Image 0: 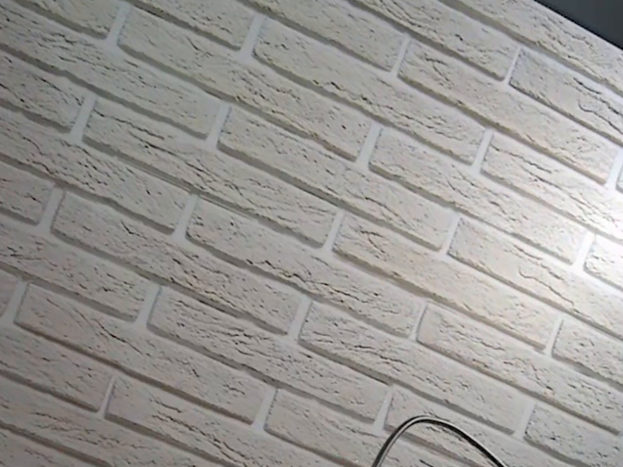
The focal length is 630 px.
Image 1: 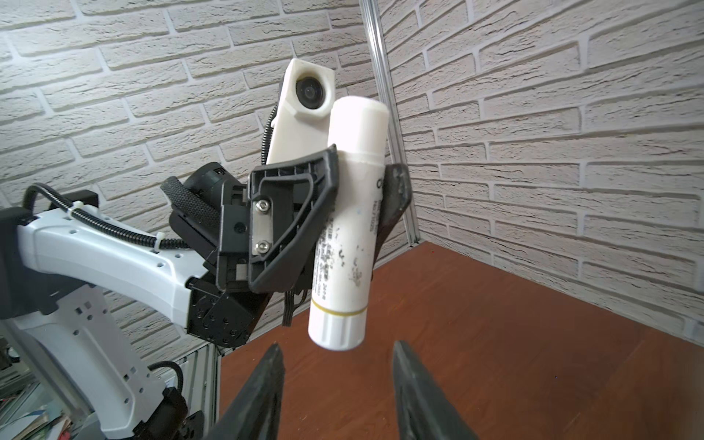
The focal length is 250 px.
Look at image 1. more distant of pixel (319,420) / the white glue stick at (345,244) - pixel (319,420)
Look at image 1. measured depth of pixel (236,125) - 0.63 m
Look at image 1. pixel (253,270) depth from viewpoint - 0.13 m
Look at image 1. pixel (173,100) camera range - 0.57 m
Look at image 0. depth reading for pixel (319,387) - 0.65 m
